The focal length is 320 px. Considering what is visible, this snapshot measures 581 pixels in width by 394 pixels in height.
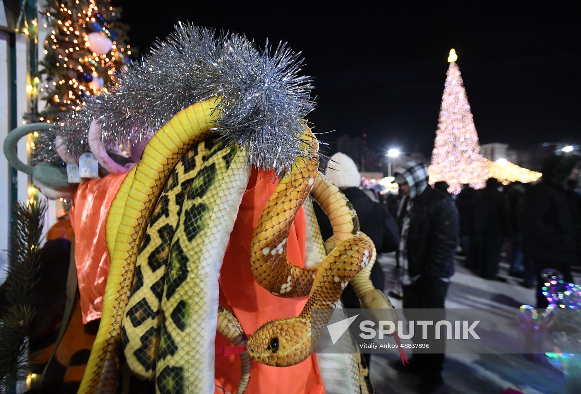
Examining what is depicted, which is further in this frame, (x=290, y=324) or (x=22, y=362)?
(x=22, y=362)

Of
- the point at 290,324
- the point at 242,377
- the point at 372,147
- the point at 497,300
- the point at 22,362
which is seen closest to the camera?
the point at 290,324

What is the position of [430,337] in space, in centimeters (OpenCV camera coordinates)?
(89, 89, 203)

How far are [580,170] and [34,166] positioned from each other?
4007 millimetres

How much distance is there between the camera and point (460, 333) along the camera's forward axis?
6.18 feet

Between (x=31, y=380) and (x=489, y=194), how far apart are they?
5584mm

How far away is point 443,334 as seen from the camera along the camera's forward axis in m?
2.33

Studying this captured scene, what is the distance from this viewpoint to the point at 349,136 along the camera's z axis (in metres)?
2.48

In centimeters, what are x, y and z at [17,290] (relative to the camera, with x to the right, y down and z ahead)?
(-111, 38, 130)

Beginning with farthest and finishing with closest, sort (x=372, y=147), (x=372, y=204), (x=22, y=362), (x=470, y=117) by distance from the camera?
(x=372, y=147) → (x=470, y=117) → (x=372, y=204) → (x=22, y=362)

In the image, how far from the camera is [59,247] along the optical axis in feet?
5.25

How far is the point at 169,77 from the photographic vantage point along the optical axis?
27.6 inches

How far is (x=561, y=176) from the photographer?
9.16ft

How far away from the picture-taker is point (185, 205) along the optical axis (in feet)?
1.95

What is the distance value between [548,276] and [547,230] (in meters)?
0.69

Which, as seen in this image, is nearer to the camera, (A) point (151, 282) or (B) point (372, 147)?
(A) point (151, 282)

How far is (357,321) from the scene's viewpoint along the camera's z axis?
885mm

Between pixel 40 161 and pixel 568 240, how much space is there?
12.3 feet

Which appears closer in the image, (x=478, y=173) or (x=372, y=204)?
(x=372, y=204)

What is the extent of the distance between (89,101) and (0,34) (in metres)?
2.29

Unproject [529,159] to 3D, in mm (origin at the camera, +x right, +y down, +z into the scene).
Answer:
(3927, -614, 5223)

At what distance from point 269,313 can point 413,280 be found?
2.20 m

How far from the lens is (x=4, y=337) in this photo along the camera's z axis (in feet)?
3.92
